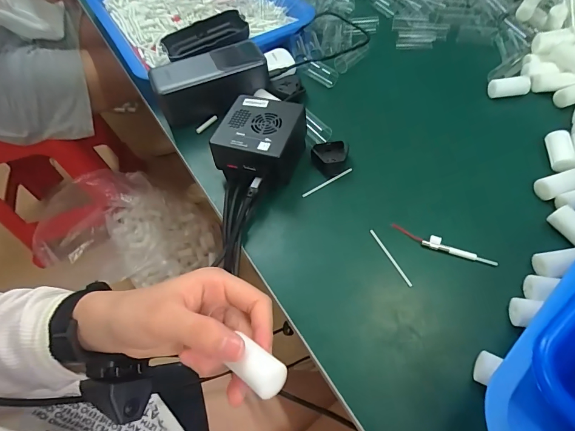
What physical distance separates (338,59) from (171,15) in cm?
29.0

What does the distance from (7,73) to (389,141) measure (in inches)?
33.18

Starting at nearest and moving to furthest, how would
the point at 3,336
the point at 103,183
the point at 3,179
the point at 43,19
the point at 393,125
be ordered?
the point at 3,336
the point at 393,125
the point at 43,19
the point at 103,183
the point at 3,179

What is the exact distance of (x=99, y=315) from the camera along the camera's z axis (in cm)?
23.4

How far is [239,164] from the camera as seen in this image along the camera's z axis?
1.101 feet

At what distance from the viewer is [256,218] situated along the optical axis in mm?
333

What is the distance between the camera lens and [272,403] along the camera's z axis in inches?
15.69

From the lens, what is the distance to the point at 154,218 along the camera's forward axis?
1025mm

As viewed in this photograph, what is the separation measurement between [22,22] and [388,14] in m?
0.762

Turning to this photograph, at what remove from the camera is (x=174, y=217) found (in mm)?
1008

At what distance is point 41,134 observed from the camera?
0.803m

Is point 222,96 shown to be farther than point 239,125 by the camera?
Yes

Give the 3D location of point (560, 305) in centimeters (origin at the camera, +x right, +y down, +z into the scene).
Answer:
(16.5, 5.4, 20.4)

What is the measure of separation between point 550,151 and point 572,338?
220mm

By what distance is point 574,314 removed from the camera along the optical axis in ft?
0.649

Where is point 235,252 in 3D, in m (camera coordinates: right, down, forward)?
(-0.048, 0.034, 0.318)

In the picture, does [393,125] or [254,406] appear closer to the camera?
[254,406]

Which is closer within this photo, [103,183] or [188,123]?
[188,123]

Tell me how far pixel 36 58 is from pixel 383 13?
2.475 ft

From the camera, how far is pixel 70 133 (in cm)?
83.1

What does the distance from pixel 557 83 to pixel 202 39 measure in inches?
17.11

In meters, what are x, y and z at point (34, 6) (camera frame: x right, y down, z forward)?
(-0.575, -0.476, 0.808)

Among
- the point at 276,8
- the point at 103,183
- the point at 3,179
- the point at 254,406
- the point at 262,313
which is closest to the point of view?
the point at 262,313
